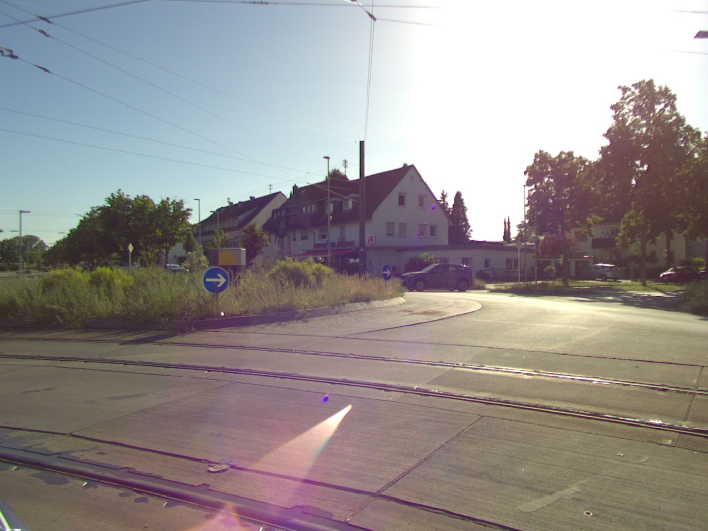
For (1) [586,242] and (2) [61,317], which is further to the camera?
(1) [586,242]

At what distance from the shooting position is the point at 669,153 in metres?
29.4

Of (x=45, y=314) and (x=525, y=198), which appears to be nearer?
(x=45, y=314)

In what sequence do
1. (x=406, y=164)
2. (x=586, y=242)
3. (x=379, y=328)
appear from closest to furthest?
1. (x=379, y=328)
2. (x=406, y=164)
3. (x=586, y=242)

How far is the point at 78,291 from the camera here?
1267 centimetres

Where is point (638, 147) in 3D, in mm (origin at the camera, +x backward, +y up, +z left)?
(-30780, 7327, -18194)

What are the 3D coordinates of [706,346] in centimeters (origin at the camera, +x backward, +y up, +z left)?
(-744, -122, -546)

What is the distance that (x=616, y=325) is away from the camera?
389 inches

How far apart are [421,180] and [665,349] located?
139ft

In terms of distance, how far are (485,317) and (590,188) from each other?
33.2 meters

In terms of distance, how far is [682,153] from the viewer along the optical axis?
30054 millimetres

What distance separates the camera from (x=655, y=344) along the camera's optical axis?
7.70m

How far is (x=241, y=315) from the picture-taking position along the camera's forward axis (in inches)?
452

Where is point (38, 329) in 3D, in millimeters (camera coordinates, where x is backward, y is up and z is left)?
(-11256, -1301, 6583)

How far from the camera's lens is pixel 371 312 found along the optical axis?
12545 millimetres

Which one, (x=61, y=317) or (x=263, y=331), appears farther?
(x=61, y=317)

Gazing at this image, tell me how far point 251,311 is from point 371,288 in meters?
4.88

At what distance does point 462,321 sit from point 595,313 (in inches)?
184

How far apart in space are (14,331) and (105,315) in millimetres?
1638

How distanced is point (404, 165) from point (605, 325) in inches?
1735

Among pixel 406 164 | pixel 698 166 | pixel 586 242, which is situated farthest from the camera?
pixel 586 242

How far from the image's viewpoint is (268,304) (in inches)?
481

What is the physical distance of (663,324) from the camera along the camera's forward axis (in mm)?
10081
